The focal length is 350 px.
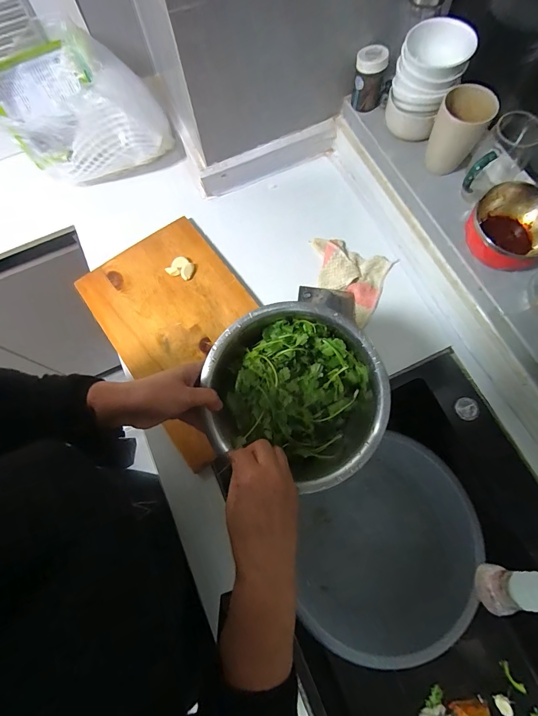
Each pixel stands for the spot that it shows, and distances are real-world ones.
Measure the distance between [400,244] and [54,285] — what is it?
761 millimetres

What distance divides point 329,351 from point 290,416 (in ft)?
0.32

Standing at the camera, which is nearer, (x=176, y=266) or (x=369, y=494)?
(x=176, y=266)

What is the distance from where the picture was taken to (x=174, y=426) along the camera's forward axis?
1.761ft

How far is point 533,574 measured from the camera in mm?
308

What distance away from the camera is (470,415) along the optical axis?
56.9 cm

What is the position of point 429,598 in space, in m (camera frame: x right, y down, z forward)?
(0.291, 0.438, 0.639)

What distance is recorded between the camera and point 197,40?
490 millimetres

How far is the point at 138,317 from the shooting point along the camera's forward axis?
0.62 meters

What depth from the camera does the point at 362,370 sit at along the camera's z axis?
0.43 metres

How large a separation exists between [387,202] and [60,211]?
2.535ft

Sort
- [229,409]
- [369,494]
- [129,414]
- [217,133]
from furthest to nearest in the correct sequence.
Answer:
[369,494], [217,133], [229,409], [129,414]

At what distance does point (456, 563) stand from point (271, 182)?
81.2 centimetres

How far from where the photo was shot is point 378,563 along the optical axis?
674mm

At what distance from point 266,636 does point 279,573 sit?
0.04 metres

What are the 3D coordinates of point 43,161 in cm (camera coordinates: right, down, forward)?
(-43.4, -38.0, 67.7)

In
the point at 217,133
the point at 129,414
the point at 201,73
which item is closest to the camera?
the point at 129,414

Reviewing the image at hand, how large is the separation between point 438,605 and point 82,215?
1149 millimetres

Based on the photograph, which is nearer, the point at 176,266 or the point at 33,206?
the point at 176,266

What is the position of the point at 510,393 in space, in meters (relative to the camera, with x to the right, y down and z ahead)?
(0.378, 0.055, 0.549)

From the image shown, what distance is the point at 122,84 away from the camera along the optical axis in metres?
0.62

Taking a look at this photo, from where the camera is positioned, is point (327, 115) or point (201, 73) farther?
point (327, 115)

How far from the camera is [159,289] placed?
634mm
